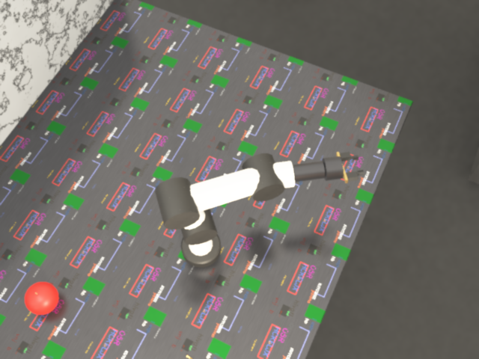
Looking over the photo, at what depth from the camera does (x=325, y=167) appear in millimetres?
1356

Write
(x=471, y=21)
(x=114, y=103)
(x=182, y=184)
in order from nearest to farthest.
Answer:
1. (x=182, y=184)
2. (x=114, y=103)
3. (x=471, y=21)

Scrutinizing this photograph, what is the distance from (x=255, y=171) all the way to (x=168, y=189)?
0.221 meters

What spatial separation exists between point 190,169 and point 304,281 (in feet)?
1.500

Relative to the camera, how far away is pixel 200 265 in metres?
1.494

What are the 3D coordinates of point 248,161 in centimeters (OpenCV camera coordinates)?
(2.2, -4.3, 135.6)

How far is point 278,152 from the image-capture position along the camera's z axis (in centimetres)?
167.5

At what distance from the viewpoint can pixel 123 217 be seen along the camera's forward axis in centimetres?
158.3

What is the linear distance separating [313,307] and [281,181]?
35.6 cm

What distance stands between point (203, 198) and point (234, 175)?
0.102 meters

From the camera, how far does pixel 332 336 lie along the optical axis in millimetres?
2023

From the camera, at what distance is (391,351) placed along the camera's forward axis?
1.997 metres

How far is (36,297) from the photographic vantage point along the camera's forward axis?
1406 millimetres

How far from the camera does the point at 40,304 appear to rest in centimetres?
140.4

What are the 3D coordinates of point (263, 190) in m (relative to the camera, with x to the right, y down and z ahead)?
(0.056, 0.025, 1.329)

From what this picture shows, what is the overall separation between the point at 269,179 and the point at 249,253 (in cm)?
29.0

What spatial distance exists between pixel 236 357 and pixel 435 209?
46.61 inches

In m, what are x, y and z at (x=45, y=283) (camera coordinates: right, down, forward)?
(-0.486, 0.261, 1.434)

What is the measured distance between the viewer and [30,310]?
4.644 feet

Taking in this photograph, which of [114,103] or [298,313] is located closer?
[298,313]

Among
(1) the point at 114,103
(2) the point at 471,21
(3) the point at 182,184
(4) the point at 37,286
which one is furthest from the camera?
(2) the point at 471,21

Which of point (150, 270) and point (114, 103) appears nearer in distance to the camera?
point (150, 270)

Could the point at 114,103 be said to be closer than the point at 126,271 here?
No
